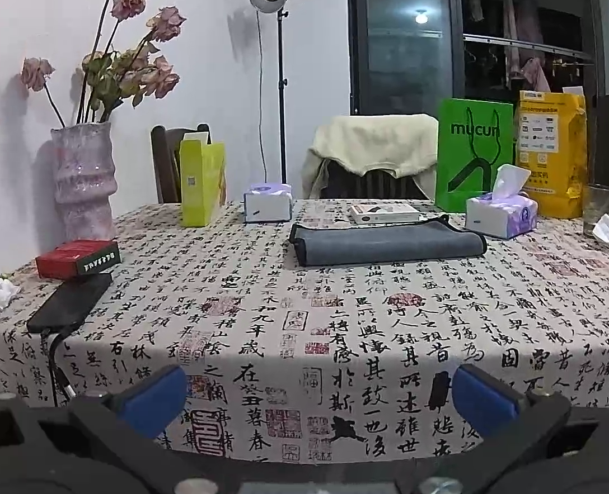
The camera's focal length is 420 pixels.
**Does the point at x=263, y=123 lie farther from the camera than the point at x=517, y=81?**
no

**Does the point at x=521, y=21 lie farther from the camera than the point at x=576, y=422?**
yes

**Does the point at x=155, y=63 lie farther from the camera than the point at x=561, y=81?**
no

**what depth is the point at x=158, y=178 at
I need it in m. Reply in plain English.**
1.25 m, roughly.

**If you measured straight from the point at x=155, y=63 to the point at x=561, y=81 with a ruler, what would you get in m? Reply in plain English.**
Roughly 3.39 m.

